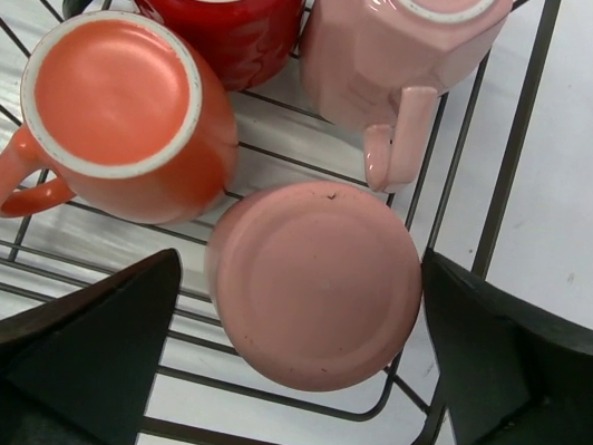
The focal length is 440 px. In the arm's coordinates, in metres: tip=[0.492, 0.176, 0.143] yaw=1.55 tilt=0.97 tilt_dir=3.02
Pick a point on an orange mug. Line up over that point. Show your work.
Orange mug: pixel (128, 114)
Spot straight below the gripper: (298, 262)
Offset right in the picture ~ -0.057 m
Offset up in the picture ~ 0.049 m
Picture right, in the arm's axes = (cos(yaw), sin(yaw)) = (cos(1.55), sin(1.55)) = (0.021, 1.000)
Picture up, in the arm's axes = (-sin(yaw), cos(yaw)) = (-1.000, 0.021)
Move = offset right * picture right + offset up * picture up = -0.057 * (0.021, 1.000) + 0.049 * (-1.000, 0.021) = (-0.050, -0.056) m
Goal = tip + move = (0.492, 0.176) + (-0.050, -0.056) = (0.442, 0.120) m
Length of the move = sqrt((-0.050)**2 + (-0.056)**2) = 0.075 m
Lined up already (within 0.02 m)? 0.075 >= 0.02, so no
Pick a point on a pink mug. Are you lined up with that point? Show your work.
Pink mug: pixel (408, 15)
Spot straight below the gripper: (298, 262)
Offset right in the picture ~ 0.038 m
Offset up in the picture ~ 0.086 m
Picture right, in the arm's axes = (cos(yaw), sin(yaw)) = (cos(1.55), sin(1.55)) = (0.021, 1.000)
Picture up, in the arm's axes = (-sin(yaw), cos(yaw)) = (-1.000, 0.021)
Move = offset right * picture right + offset up * picture up = 0.038 * (0.021, 1.000) + 0.086 * (-1.000, 0.021) = (-0.085, 0.040) m
Goal = tip + move = (0.492, 0.176) + (-0.085, 0.040) = (0.407, 0.216) m
Length of the move = sqrt((-0.085)**2 + 0.040**2) = 0.094 m
Lined up (within 0.02 m)? 0.094 >= 0.02, so no
